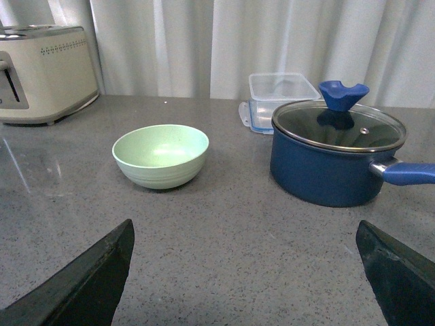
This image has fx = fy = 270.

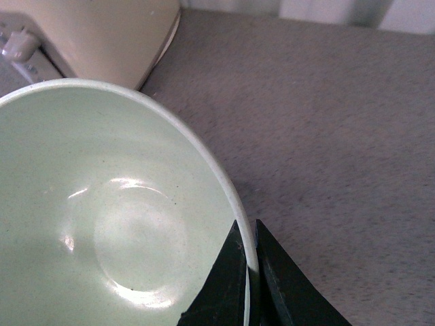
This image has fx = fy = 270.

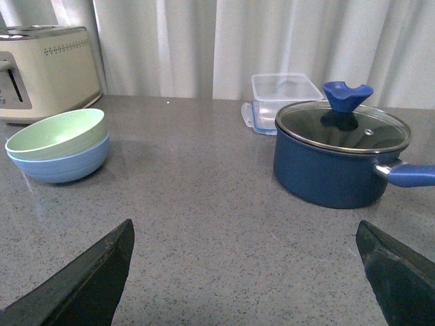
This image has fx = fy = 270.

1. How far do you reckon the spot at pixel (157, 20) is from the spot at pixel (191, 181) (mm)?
470 mm.
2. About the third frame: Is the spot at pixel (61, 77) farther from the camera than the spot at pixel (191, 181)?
Yes.
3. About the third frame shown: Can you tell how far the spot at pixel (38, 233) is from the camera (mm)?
303 mm.
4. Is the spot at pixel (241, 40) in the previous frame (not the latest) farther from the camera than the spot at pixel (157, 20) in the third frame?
No.
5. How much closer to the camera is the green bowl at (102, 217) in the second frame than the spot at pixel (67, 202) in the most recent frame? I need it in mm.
205 mm.
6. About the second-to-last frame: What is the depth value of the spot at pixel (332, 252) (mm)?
251 mm.
